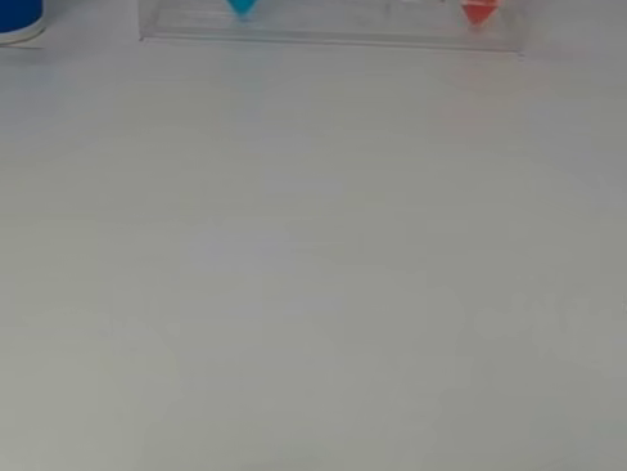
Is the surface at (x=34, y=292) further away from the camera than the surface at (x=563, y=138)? no
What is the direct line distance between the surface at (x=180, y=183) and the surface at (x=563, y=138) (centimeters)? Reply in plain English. The distance from the surface at (x=180, y=183) to the surface at (x=563, y=138) is 20.5cm.
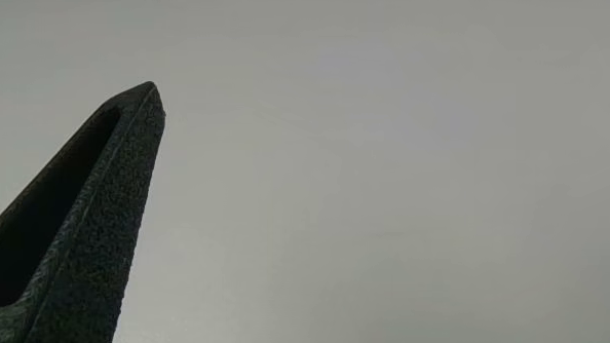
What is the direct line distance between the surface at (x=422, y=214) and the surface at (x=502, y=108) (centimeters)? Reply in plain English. The distance from the surface at (x=422, y=214) to the surface at (x=502, y=108) is 8.3cm.
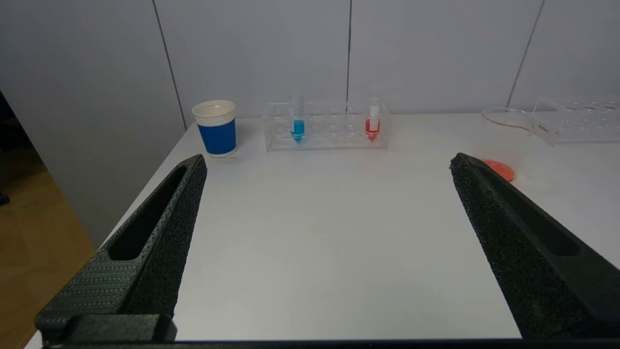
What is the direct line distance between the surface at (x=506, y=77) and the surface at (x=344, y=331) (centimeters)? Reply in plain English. The distance from the surface at (x=506, y=77) to the surface at (x=344, y=331) is 69.9cm.
